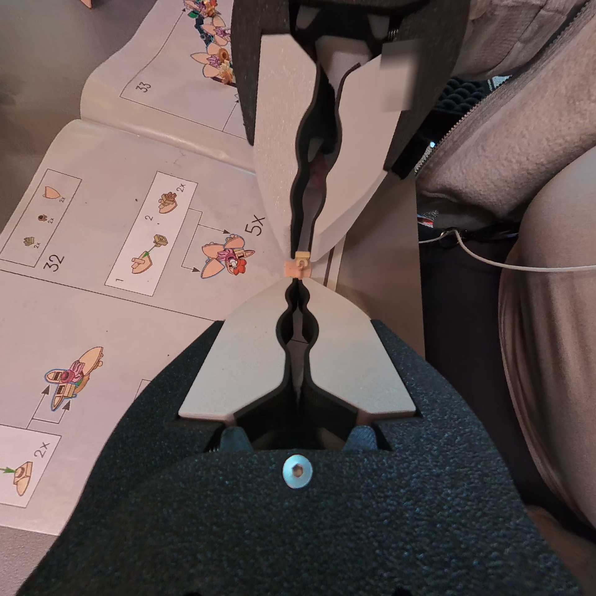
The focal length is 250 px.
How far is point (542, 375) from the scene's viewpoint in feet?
0.556

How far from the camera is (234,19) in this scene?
0.104 meters

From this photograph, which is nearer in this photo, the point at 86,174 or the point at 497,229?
the point at 86,174

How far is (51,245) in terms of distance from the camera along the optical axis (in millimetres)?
132

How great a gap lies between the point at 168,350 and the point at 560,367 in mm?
230

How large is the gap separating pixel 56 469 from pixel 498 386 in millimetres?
282

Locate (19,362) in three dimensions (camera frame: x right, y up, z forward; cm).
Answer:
(-12.9, -3.0, 11.5)

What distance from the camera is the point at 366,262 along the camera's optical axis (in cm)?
16.1

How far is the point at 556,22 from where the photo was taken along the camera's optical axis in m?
0.135

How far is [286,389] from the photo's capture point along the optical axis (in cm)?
7.2

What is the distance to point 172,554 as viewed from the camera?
0.040 m

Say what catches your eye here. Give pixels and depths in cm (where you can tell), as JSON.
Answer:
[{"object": "open instruction booklet", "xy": [135, 225], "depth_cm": 14.2}, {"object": "white cable", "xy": [516, 267]}]

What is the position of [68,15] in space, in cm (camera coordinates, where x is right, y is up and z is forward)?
(-15.9, 19.5, 17.3)

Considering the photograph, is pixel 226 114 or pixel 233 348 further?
pixel 226 114

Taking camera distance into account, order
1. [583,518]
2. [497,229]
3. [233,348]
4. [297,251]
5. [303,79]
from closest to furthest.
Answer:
[233,348] → [303,79] → [297,251] → [583,518] → [497,229]

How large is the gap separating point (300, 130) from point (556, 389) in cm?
21.4

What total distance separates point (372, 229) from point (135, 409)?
15.8 cm

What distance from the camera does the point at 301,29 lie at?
10.1 cm
